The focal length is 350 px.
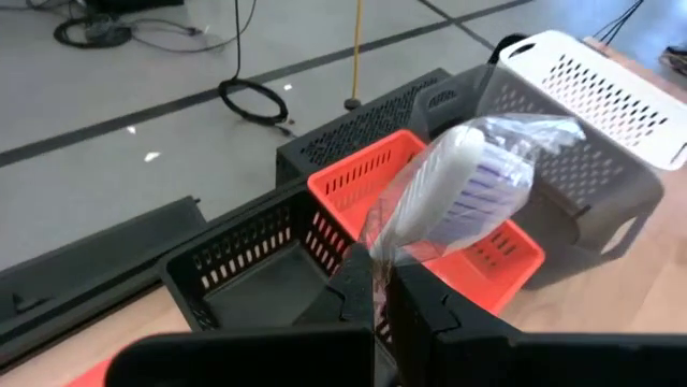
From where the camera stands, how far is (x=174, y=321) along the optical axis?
0.235m

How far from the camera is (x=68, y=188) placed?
3.966 feet

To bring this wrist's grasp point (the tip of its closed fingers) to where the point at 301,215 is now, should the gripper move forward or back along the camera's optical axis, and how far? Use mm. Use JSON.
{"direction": "forward", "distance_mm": 158}

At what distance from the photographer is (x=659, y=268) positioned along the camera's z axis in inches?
13.39

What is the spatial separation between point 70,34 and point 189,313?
7.132 feet

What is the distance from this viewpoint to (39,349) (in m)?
0.206

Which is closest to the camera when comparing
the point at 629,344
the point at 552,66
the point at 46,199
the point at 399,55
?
the point at 629,344

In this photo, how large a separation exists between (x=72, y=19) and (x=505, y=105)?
2248 mm

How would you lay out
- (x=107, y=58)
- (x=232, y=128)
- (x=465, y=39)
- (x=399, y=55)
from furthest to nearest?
(x=465, y=39), (x=399, y=55), (x=107, y=58), (x=232, y=128)

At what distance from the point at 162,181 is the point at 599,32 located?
3.260 metres

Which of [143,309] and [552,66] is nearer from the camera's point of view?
[143,309]

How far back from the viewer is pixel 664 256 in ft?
1.152

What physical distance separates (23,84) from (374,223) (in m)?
2.003

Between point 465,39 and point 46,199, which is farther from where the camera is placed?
point 465,39

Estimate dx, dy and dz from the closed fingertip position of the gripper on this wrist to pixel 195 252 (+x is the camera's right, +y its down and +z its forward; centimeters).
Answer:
(-10.5, 1.6, 11.0)

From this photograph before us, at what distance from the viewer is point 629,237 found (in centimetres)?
25.3

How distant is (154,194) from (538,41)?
4.145 feet

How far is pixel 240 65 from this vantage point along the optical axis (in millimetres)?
1783

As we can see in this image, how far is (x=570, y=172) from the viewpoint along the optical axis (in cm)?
35.4

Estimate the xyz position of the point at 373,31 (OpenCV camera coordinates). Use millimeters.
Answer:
(171, -1057, 2217)

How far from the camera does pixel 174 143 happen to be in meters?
1.411

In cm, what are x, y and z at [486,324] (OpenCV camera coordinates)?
(2.5, 2.2, 6.0)

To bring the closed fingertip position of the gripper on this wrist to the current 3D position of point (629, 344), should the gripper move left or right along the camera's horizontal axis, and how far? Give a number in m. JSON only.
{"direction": "right", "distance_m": 0.019}

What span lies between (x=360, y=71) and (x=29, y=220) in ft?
5.156

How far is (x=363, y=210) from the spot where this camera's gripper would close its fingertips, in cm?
20.4

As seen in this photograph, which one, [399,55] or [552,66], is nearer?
[552,66]

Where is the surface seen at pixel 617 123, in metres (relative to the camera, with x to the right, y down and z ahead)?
(0.335, -0.091, 0.424)
